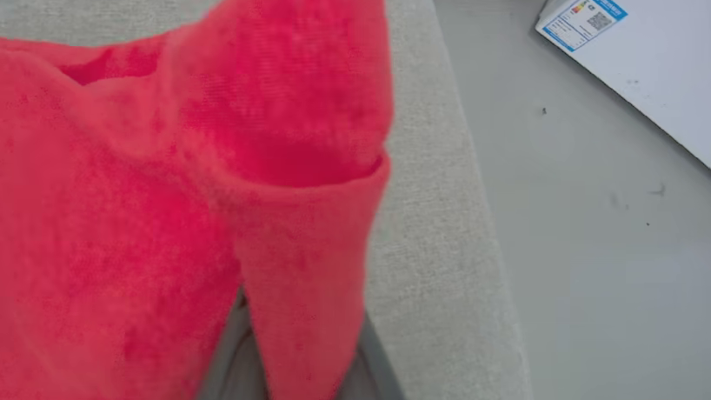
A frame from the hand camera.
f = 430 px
Locate a grey floor with one point. Write "None" for anything that's not in the picture.
(648,358)

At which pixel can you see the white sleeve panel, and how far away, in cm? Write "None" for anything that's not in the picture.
None

